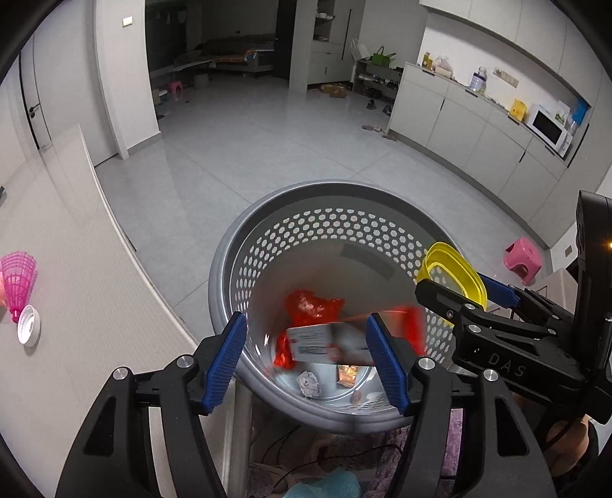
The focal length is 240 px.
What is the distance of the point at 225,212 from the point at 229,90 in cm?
275.1

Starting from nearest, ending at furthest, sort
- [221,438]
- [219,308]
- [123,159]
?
[221,438] → [219,308] → [123,159]

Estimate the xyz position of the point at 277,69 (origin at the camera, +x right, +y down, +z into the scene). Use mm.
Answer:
(-520, -3282, 3144)

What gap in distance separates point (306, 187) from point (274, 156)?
149.2 centimetres

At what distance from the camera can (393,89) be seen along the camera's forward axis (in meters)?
2.620

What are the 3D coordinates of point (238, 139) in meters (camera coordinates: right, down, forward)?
(-0.565, -0.973, 1.729)

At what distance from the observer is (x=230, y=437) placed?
0.314 feet

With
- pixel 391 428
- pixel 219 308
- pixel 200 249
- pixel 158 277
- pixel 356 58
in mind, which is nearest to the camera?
pixel 391 428

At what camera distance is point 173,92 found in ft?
9.081

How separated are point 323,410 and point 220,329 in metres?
0.090

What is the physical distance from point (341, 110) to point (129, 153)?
7.697 ft

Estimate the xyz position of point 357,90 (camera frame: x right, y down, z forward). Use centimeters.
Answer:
(81.8, -267.1, 303.8)

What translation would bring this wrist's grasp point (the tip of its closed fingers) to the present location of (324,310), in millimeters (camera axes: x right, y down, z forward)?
(29, 51, 235)

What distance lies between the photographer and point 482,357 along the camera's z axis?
0.079 meters

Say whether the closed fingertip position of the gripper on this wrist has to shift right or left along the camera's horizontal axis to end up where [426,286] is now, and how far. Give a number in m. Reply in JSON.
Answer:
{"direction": "right", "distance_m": 0.081}

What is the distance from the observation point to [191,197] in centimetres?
127.1

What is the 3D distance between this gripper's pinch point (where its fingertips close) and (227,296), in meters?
0.077

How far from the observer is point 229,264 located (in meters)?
0.196

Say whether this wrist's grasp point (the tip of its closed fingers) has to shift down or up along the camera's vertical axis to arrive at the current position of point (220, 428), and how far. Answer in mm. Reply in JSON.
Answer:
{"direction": "down", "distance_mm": 60}

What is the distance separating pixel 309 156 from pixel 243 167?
1.620 feet

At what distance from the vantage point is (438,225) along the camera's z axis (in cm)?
24.4

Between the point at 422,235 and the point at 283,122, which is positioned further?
the point at 283,122

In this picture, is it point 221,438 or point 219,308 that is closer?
point 221,438

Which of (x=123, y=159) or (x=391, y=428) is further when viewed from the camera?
(x=123, y=159)

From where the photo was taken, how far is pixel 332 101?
2.592 m

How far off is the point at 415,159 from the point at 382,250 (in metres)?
1.962

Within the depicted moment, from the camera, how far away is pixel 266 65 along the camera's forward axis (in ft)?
10.279
